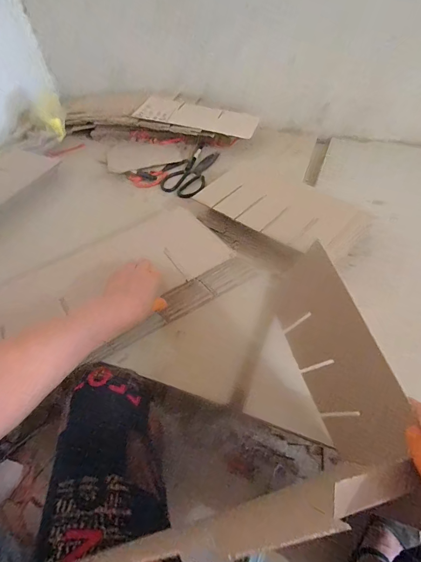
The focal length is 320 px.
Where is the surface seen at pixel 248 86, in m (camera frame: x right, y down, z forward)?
(0.101, -0.522, 0.871)

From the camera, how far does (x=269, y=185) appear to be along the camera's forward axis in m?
0.679

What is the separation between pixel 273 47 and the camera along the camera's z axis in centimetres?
79.8

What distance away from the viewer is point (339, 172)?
80.0 centimetres

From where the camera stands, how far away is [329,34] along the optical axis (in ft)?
2.477

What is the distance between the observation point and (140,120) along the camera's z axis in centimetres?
86.1

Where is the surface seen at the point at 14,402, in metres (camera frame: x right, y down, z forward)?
(-0.172, 0.107, 0.286)

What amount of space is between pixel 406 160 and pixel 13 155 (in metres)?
0.982

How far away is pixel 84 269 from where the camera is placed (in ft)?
1.788

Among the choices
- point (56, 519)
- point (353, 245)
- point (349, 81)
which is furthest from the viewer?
point (349, 81)

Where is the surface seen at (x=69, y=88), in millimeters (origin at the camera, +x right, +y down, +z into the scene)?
(-457, -622, 1052)

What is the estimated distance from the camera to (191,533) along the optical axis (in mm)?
723

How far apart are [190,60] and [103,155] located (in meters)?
0.353

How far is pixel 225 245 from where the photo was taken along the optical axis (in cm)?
62.2

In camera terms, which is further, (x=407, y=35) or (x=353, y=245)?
(x=407, y=35)

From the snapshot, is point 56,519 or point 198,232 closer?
point 56,519

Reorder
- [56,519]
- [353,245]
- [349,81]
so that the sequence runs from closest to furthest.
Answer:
[56,519], [353,245], [349,81]

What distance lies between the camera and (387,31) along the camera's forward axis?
725mm

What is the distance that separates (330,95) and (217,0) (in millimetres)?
358

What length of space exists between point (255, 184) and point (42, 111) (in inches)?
23.78

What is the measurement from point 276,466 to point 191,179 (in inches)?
28.24

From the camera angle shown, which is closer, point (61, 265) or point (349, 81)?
point (61, 265)

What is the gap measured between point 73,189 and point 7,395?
61.0 cm
